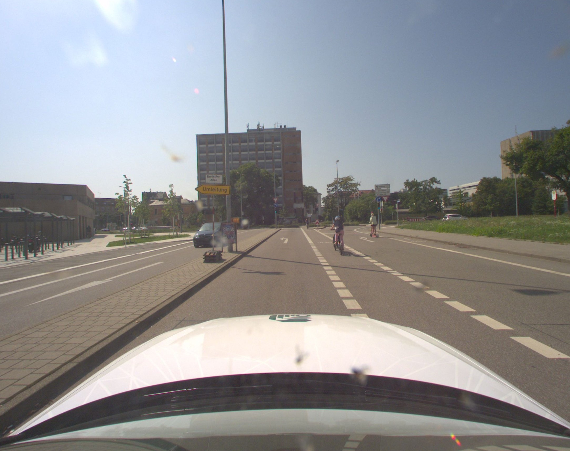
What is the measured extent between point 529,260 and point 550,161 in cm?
2708

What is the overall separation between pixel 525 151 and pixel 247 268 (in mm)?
35117

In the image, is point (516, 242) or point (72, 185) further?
point (72, 185)

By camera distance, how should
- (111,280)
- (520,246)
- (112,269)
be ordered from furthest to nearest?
(520,246) → (112,269) → (111,280)

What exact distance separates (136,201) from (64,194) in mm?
21338

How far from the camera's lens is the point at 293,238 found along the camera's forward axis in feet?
65.1

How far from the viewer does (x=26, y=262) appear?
11.3 meters

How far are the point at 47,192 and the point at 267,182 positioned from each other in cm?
5128

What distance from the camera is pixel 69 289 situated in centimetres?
610

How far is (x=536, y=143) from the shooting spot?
27899mm

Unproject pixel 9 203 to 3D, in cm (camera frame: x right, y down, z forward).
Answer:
(-2825, -220, 2618)

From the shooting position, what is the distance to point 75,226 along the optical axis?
29032 millimetres

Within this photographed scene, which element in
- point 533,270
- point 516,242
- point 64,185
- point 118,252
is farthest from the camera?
point 64,185

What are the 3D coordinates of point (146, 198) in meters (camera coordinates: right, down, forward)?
(-17.60, -3.44, 32.33)

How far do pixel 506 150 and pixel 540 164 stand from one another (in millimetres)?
4143

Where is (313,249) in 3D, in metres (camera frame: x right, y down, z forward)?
(1.43, 1.16, 12.69)

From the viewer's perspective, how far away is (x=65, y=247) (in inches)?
833

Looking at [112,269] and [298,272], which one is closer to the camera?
[298,272]

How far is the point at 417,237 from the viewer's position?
18326mm

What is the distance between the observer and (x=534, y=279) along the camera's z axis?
6.03 metres

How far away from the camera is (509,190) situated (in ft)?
234

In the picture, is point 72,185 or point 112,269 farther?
point 72,185

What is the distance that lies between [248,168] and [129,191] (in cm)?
5507
